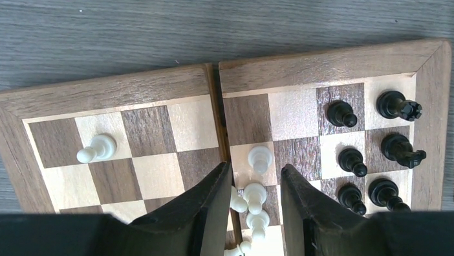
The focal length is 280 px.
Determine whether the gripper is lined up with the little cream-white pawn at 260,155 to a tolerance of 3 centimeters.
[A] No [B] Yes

B

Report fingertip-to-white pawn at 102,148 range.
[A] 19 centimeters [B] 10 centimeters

B

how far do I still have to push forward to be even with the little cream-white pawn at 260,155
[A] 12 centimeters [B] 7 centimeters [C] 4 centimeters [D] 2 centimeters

D

